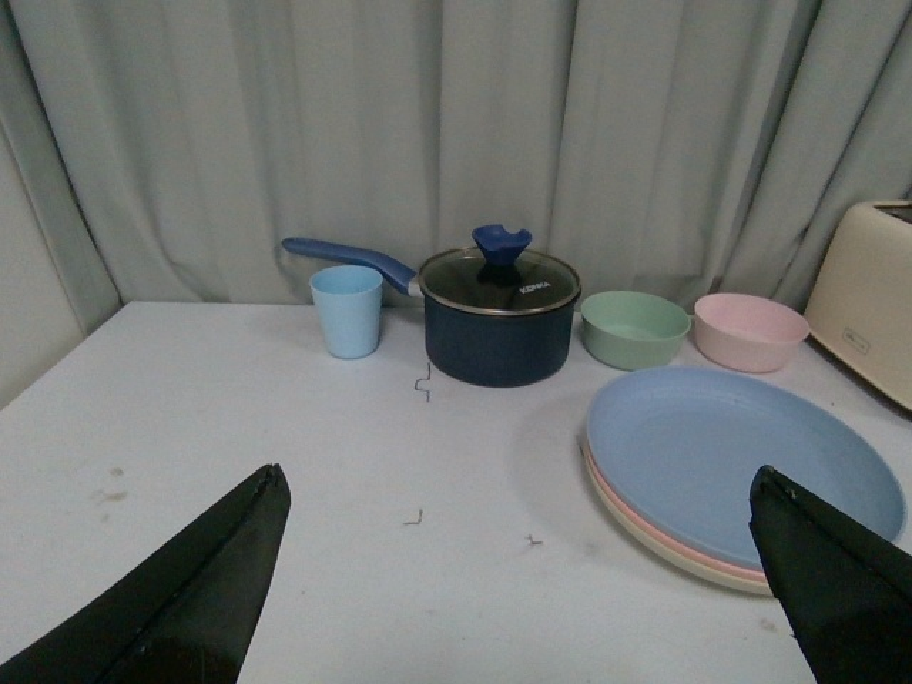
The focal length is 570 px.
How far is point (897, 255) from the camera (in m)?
0.55
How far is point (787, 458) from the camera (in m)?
0.47
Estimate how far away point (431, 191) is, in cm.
62.5
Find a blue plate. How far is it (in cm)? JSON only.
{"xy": [681, 438], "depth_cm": 49.2}
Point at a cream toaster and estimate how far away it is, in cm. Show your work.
Pixel: (859, 305)
Endpoints: (858, 204), (858, 374)
Size in pixels = 374 - 204 = 170 px
Physical size ≈ 18.2 cm
Distance from the camera = focal length × physical size / size in pixels = 570 × 18.2 / 170 = 61.0 cm
